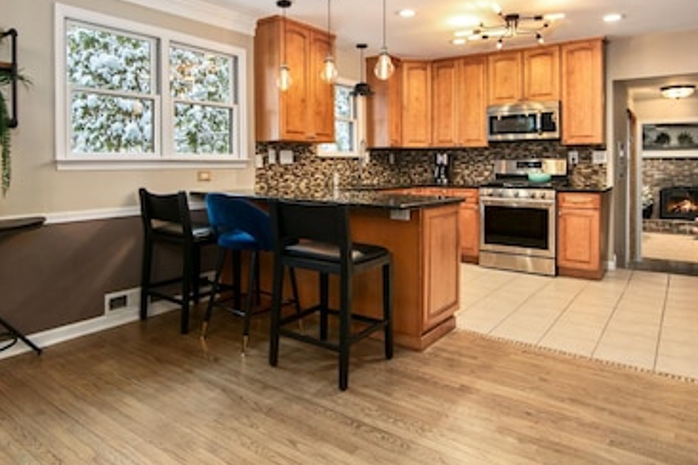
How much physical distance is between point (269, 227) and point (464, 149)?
4246 mm

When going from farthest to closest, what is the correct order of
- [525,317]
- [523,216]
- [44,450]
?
[523,216] > [525,317] > [44,450]

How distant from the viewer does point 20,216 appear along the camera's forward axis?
288 centimetres

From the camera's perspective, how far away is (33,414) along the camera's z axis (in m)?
2.30

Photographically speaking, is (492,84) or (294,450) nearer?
(294,450)

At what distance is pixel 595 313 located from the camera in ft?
13.6

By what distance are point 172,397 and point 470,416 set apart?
4.64 feet

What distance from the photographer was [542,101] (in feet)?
18.2

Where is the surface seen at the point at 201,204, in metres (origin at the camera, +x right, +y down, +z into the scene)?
(-1.18, -0.23, 3.87)

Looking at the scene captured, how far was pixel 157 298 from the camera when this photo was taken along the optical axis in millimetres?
3499

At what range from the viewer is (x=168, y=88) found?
368 centimetres

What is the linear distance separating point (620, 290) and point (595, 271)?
412mm

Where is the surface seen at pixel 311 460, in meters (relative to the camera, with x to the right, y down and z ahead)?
(-0.16, 0.87, 2.07)

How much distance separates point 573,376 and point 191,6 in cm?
364

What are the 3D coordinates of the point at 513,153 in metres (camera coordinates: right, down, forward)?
(1.95, -0.99, 6.18)

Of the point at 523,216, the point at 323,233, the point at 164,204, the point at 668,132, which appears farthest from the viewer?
the point at 668,132

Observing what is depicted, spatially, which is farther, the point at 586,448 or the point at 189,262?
the point at 189,262

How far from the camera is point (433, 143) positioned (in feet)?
20.5

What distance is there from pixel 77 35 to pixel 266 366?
8.26 ft

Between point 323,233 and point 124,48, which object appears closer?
point 323,233

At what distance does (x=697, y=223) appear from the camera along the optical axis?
289 inches

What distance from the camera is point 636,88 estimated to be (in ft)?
19.0

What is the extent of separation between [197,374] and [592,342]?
248cm
